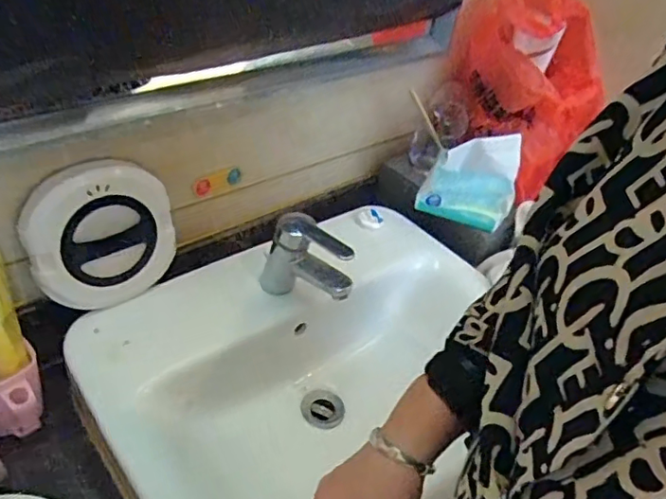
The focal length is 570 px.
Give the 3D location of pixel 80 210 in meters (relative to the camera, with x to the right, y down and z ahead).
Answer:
(-0.271, -0.042, 0.602)

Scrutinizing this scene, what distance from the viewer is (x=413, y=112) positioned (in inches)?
37.81

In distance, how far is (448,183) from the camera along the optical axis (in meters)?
0.84

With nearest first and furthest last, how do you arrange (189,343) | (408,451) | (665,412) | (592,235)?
1. (665,412)
2. (592,235)
3. (408,451)
4. (189,343)

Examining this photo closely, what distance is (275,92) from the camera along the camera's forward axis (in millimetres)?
706

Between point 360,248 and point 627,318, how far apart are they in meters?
0.64

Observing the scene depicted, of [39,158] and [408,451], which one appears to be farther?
[39,158]

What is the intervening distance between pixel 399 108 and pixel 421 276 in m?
0.29

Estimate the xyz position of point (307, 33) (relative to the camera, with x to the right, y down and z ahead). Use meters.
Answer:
(-0.030, -0.253, 0.675)

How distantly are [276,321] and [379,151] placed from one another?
387 mm

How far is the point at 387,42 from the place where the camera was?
2.678 feet

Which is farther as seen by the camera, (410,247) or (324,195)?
(324,195)

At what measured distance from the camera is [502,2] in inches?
35.94

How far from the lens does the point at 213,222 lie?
81.3cm

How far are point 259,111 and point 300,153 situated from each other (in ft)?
0.46

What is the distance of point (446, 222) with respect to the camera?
87.0 centimetres

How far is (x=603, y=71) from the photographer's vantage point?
2.998 feet

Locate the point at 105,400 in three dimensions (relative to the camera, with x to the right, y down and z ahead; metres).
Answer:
(-0.234, 0.156, 0.577)

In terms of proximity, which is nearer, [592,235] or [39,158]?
[592,235]

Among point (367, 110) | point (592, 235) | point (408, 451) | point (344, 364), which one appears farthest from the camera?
point (367, 110)

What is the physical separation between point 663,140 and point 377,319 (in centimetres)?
61.0

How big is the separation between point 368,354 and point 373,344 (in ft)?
0.06

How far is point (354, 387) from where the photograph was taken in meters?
0.79
